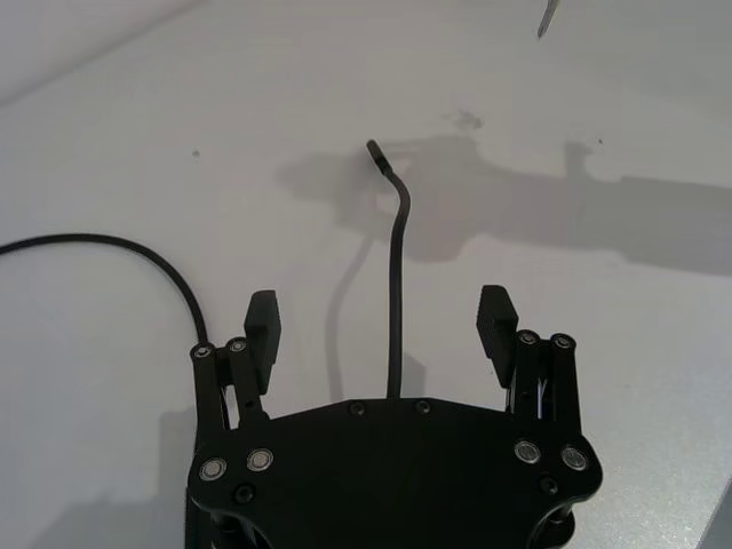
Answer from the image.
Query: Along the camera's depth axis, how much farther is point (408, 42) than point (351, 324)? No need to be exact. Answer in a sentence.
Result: It's 22 centimetres deeper.
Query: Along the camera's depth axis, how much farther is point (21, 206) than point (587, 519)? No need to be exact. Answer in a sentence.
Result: It's 10 centimetres deeper.
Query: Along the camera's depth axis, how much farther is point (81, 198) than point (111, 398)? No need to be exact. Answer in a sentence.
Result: It's 7 centimetres deeper.
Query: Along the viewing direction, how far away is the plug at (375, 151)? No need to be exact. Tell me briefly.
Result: Roughly 34 centimetres.
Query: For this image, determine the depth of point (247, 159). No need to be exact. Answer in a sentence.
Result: That's 33 centimetres.
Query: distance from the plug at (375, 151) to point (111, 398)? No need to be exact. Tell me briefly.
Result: Around 24 centimetres.
